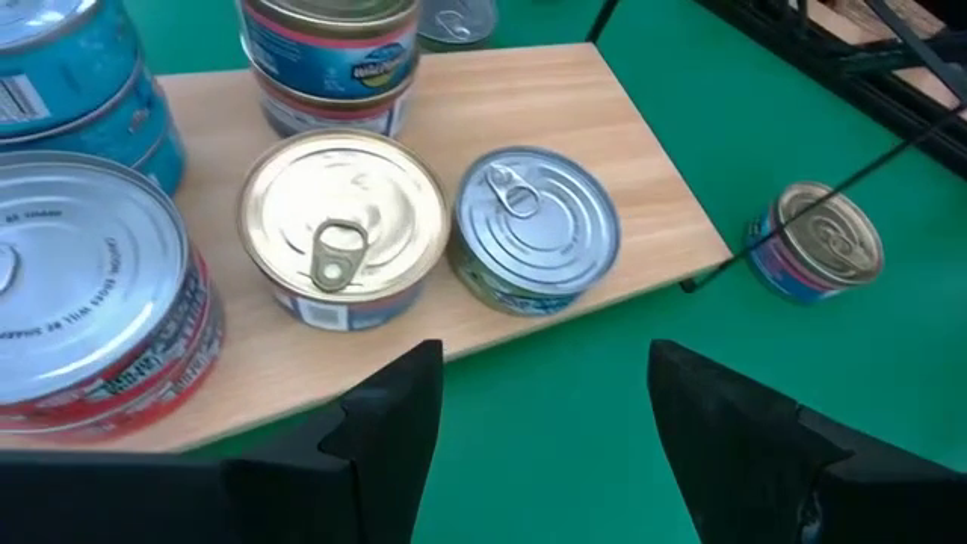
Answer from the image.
### Which direction, up or down in its own view, must the hand go to point right at the white-and-blue labelled tin at (68, 38)?
Move the hand up.

### What two moves in the plane at right angles to the fingers would put the TCP in line with the silver-lidded tin at (98, 272)?
Translate 13.2 centimetres left and 0.5 centimetres up.

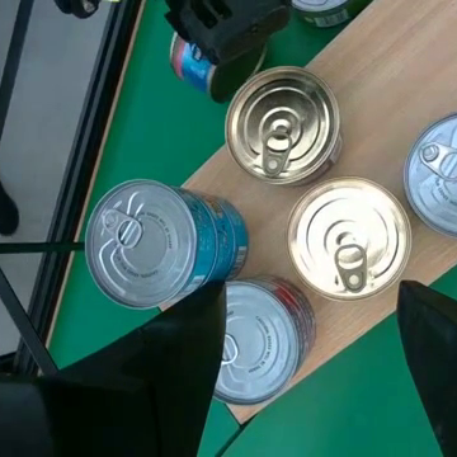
### Which direction, up or down in its own view, must the hand go to point right at the silver-lidded tin at (269, 311)?
Move the hand down.

### What two moves in the plane at right angles to the fingers would put the TCP in line with the gold-lidded tin at (283, 119)?
Translate 0.1 centimetres left and 3.1 centimetres up.

